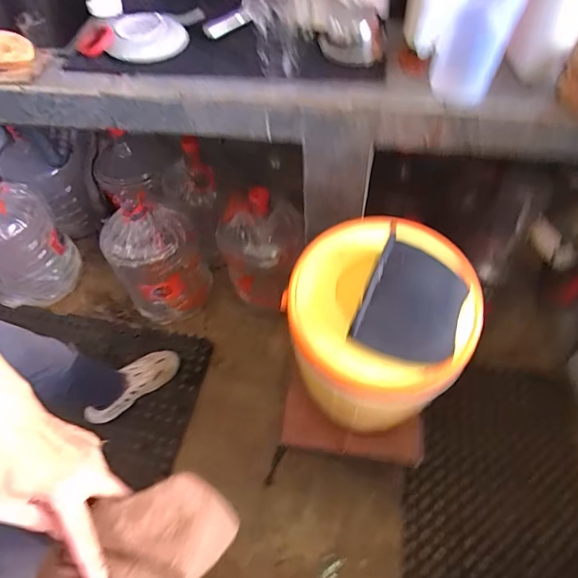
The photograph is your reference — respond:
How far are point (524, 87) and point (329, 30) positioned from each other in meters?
0.38

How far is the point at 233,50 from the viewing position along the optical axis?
2.589ft

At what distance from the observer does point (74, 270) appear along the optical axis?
1.72 meters

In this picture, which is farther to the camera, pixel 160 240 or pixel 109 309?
pixel 109 309

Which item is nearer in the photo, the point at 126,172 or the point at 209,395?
the point at 209,395

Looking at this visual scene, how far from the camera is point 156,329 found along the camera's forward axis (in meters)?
1.57

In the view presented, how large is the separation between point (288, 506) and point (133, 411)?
1.919ft

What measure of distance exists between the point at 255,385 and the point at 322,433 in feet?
1.60

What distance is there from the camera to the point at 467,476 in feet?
4.09

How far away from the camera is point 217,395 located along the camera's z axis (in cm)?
137.7

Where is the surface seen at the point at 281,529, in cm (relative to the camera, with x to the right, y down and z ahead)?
(-2.0, 66.9, 119.3)

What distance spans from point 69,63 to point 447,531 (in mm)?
1455

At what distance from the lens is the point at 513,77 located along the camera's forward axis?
28.30 inches

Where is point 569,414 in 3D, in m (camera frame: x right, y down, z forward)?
(0.846, 0.375, 1.236)

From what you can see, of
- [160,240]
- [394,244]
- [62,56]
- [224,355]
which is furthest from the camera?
[224,355]

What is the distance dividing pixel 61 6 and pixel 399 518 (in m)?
1.68

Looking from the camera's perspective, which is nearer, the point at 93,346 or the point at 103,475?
the point at 103,475

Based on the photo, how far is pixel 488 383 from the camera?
138.8cm

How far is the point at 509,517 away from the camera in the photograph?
1187mm

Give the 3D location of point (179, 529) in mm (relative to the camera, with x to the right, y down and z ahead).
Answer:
(-103, 227, 409)

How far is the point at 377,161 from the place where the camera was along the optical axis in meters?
1.18

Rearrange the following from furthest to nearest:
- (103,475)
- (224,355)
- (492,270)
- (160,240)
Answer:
1. (224,355)
2. (160,240)
3. (492,270)
4. (103,475)

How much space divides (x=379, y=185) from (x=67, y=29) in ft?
3.19
